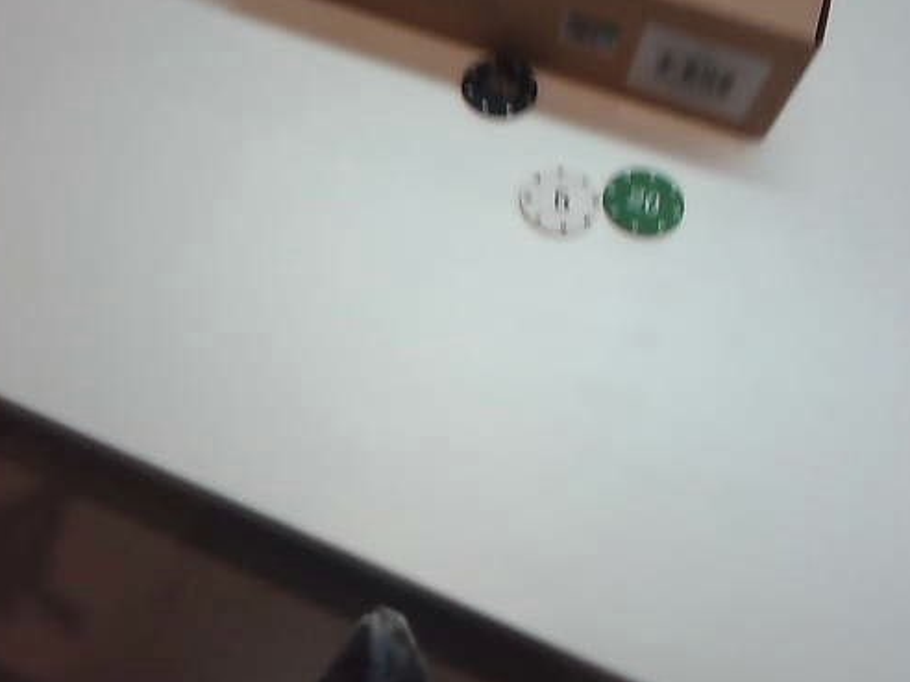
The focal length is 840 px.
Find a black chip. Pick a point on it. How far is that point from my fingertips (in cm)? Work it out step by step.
Where the fingertips would meet: pixel (381, 627), depth ≈ 9.6 cm
Black chip: pixel (500, 87), depth ≈ 42.7 cm
Ahead = object depth - fingertip depth = 42.7 - 9.6 = 33.1 cm
Right of the fingertips ≈ 2.9 cm
Down from the fingertips ≈ -14.5 cm
Total distance = √(ahead² + right² + down²) = √(33.1² + 2.9² + (-14.5)²) = 36.3 cm
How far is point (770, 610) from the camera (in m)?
0.317
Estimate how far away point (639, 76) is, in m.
0.415
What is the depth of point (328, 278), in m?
0.370
